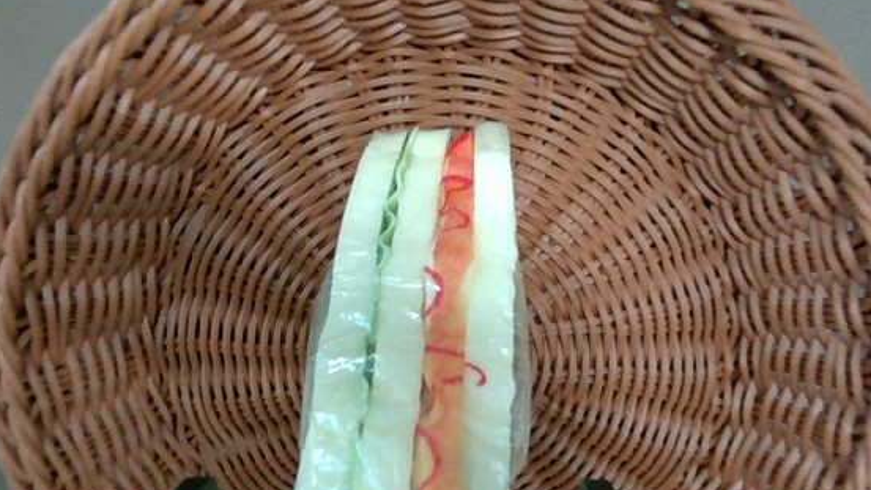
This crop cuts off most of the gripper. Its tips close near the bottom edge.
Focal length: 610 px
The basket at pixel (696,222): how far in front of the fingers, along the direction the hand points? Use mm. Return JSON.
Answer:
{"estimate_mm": 68}
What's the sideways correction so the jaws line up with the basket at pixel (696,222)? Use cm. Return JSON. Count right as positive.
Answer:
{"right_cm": 10.2}
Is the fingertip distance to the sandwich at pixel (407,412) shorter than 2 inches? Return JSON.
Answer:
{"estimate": true}
